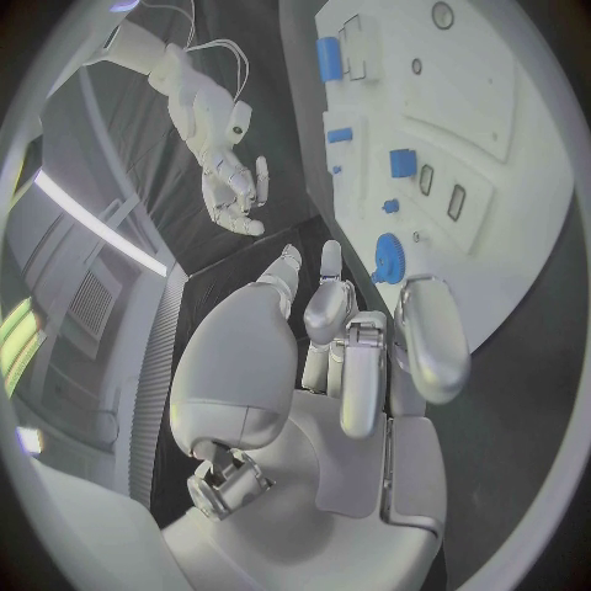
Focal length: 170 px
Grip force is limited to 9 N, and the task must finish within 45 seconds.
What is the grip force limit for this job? The grip force limit is 9 N.
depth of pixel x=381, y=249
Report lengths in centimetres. 22.4 centimeters
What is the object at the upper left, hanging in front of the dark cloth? It is a white robotic hand and arm with cables running to it.
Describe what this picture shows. A wide-angle view shows a large grey robotic hand in the foreground, another white robotic hand at the upper left, and a white board with blue pieces on the right.
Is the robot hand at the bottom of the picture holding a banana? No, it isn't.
